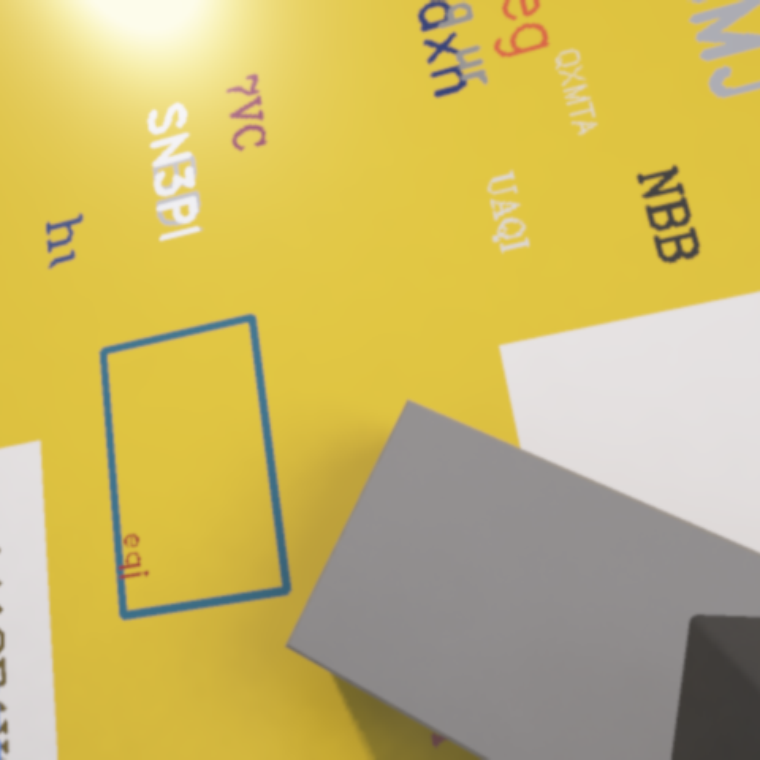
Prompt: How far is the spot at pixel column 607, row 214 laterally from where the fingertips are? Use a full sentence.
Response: The horizontal offset in the image from the tool tip to the spot at pixel column 607, row 214 is 0.080 m right.

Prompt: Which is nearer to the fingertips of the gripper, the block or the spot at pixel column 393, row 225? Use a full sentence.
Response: Between the block and the spot at pixel column 393, row 225, the closer to the fingers is the block.

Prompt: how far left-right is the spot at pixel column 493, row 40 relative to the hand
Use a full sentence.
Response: The lateral shift required before the jaws line up with the spot at pixel column 493, row 40 is 0.060 m right.

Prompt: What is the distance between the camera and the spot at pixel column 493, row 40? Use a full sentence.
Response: The spot at pixel column 493, row 40 sits 0.242 m from the camera.

